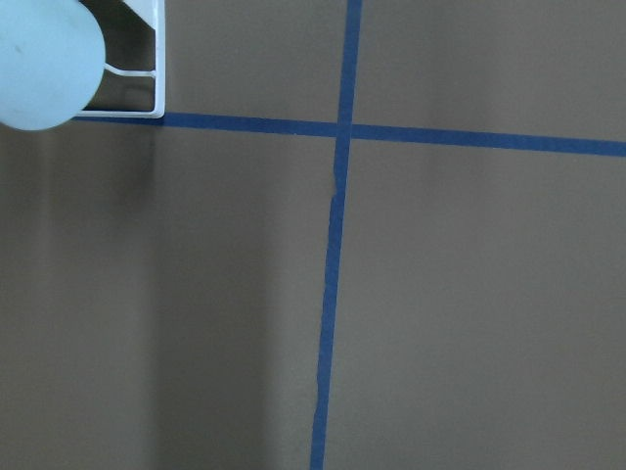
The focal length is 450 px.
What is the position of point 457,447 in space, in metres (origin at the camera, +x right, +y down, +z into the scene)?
(0.103, 0.155, 0.327)

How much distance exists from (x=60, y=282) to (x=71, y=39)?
187 mm

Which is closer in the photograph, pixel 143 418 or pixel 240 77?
pixel 240 77

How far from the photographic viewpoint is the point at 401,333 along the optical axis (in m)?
0.321

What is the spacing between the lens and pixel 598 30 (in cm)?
29.6

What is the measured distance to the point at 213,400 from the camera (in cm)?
33.2

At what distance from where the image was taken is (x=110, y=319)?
12.97 inches

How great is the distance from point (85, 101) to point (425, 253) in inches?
8.93

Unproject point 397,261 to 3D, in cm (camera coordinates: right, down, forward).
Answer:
(5.8, 2.0, 31.6)

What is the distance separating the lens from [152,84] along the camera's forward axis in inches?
12.22

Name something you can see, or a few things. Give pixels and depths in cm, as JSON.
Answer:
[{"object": "pale blue cup", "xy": [44, 64], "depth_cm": 20.0}]

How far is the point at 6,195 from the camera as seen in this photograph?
324 mm

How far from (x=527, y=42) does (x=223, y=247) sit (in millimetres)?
248

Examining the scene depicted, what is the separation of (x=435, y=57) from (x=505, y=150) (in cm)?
7.8

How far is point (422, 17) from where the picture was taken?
0.987ft

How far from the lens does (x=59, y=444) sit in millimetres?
340

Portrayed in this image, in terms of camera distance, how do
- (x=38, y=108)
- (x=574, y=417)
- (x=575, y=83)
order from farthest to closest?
(x=574, y=417) → (x=575, y=83) → (x=38, y=108)

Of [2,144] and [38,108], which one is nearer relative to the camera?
[38,108]
